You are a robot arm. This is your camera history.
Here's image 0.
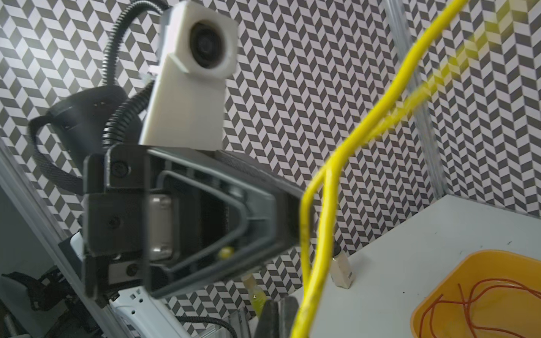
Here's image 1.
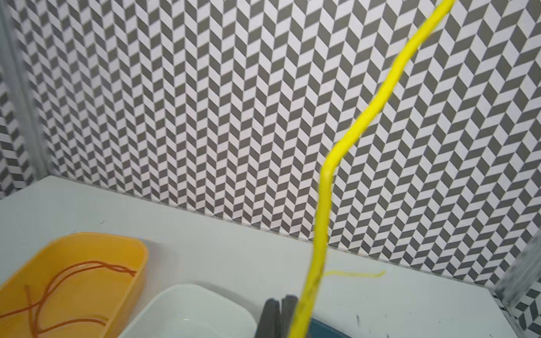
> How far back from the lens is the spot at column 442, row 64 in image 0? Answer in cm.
69.1 centimetres
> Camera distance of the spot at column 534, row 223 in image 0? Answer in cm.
60.5 centimetres
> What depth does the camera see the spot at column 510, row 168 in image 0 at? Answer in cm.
63.4 centimetres
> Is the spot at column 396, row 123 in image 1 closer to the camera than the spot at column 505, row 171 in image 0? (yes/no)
Yes
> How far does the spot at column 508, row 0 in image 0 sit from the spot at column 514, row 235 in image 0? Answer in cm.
48.0 centimetres
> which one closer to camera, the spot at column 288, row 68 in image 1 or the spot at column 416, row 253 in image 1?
The spot at column 288, row 68 in image 1
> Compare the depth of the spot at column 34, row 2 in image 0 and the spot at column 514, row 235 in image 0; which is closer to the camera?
The spot at column 34, row 2 in image 0
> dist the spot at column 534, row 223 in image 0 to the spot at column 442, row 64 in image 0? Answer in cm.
42.6 centimetres
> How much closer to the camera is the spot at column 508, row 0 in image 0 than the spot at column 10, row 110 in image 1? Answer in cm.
8.2 centimetres
